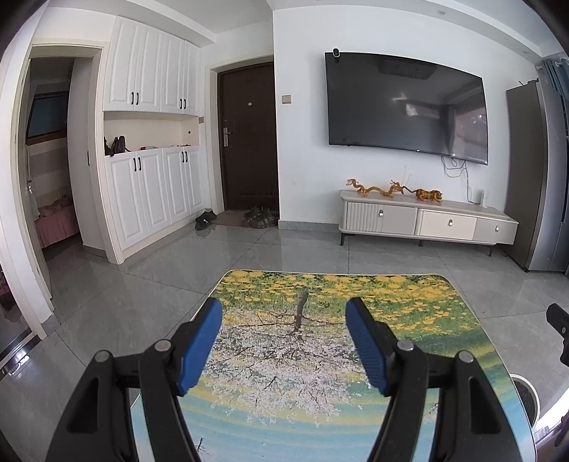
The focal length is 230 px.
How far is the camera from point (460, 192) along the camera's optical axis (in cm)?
163.1

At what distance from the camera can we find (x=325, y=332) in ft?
1.195

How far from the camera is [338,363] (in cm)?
29.5

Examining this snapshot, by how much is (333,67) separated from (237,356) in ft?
6.872

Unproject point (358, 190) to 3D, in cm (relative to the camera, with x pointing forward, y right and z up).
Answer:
(184.4, 62.7, 34.8)

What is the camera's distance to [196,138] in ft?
8.400

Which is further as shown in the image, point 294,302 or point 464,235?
point 464,235

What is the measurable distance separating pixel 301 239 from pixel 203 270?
0.870m

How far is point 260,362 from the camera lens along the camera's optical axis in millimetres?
304

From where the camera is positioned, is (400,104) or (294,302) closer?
(294,302)

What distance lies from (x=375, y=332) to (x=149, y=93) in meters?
2.486

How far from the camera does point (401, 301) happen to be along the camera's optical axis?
0.425 m

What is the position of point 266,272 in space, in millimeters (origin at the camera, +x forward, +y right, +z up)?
(575, -46, -106)

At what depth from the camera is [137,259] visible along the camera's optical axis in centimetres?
167.8

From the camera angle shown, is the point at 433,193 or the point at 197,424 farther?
the point at 433,193

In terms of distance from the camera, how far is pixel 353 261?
155.7 cm

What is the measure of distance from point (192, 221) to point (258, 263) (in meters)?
1.378

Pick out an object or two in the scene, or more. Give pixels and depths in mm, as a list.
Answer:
- table [416, 298]: 425 mm
